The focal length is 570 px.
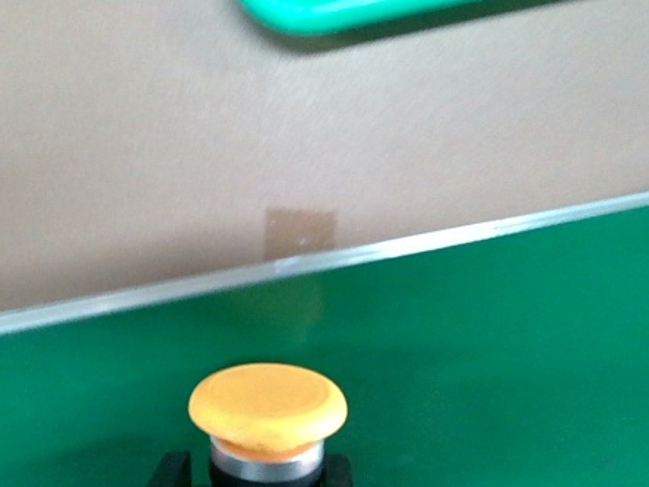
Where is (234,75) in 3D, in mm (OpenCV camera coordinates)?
(-36, -66, 226)

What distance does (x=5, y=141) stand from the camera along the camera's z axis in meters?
0.224

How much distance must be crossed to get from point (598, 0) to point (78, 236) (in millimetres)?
228

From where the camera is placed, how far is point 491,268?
16.9 cm

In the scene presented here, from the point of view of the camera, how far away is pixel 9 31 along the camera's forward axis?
0.219m

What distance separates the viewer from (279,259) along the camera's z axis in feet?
0.778

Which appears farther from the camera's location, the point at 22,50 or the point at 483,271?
the point at 22,50

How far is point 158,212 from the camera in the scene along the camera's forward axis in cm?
23.2

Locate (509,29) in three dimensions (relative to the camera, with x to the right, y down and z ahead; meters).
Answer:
(0.072, -0.083, 0.230)

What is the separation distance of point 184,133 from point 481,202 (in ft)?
0.408

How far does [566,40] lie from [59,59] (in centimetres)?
19.9

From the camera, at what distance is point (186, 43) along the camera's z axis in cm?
22.3

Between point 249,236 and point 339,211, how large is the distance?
0.039 meters

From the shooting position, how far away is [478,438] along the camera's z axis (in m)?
0.176

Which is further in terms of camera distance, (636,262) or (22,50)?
(22,50)

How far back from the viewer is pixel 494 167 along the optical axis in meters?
0.237

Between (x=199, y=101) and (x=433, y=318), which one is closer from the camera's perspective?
(x=433, y=318)

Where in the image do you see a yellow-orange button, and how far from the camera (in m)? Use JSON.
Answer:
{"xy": [268, 408], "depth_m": 0.132}
